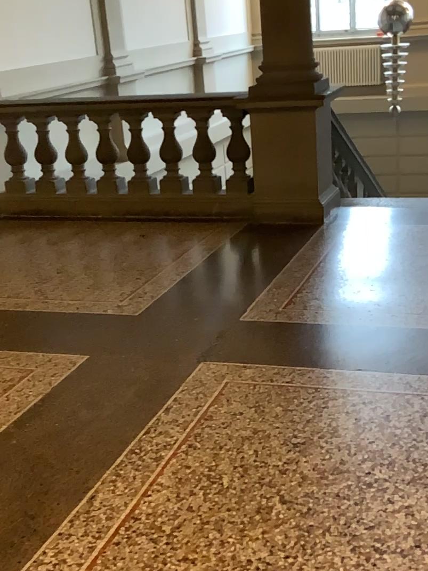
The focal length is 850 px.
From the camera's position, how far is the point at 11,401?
140 inches

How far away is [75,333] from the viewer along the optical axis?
4231 millimetres

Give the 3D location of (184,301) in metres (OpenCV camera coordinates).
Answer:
(-0.16, 0.09, 4.56)

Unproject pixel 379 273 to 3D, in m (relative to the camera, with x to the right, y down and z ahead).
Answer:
(0.95, -0.07, 4.80)

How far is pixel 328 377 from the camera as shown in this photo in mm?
3524

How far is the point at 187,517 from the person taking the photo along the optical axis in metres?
2.63

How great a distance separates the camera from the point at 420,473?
2747mm

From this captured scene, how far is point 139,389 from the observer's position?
3.55m

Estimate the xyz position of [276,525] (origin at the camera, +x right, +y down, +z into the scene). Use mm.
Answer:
(188, 729, 2547)

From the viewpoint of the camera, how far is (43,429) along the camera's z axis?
3.28 m

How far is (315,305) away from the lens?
437 centimetres

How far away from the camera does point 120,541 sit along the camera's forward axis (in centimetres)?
253
